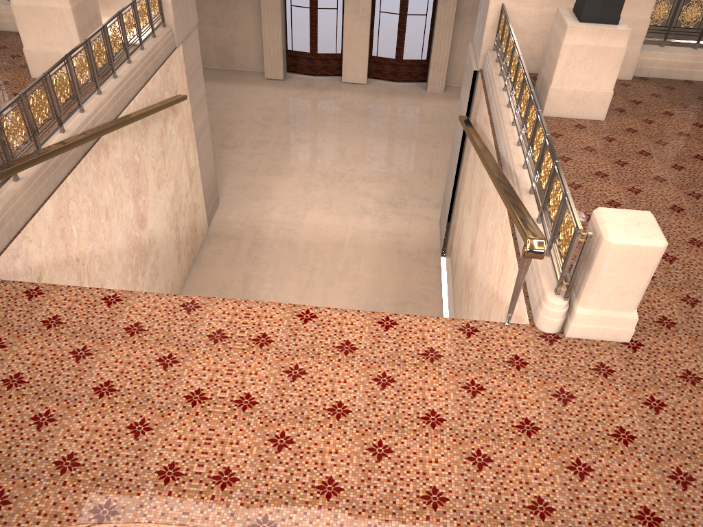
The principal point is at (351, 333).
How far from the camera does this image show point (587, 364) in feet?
13.2

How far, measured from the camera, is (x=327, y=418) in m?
3.60

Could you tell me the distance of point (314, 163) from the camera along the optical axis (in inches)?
471

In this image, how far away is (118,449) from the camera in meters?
3.39

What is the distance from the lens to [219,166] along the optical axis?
11734mm

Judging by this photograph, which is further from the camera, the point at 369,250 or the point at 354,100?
the point at 354,100

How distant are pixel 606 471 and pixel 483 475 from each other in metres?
0.71

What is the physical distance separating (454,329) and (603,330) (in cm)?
101

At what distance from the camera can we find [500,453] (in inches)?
137

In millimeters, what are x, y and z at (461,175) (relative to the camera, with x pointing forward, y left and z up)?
(8817, -1596, 2298)

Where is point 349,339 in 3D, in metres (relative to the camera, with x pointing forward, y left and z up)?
(4.10, 0.02, -0.04)

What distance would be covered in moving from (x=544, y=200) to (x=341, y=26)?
11731mm

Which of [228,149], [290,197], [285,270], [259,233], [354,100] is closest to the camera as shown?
[285,270]

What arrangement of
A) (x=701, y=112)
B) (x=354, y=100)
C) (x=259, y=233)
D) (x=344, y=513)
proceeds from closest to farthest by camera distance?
(x=344, y=513) → (x=701, y=112) → (x=259, y=233) → (x=354, y=100)

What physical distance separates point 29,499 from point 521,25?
7.40 m

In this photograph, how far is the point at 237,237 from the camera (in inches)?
395

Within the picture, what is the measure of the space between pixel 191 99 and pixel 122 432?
21.9 feet

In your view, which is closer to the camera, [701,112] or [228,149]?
[701,112]

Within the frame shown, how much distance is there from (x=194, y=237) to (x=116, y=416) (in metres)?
6.29

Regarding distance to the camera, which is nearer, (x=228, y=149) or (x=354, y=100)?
(x=228, y=149)

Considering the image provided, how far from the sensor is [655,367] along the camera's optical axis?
403 cm

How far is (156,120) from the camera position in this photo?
7.46 meters

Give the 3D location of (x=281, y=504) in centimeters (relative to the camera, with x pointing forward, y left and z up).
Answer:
(318, 37, -90)
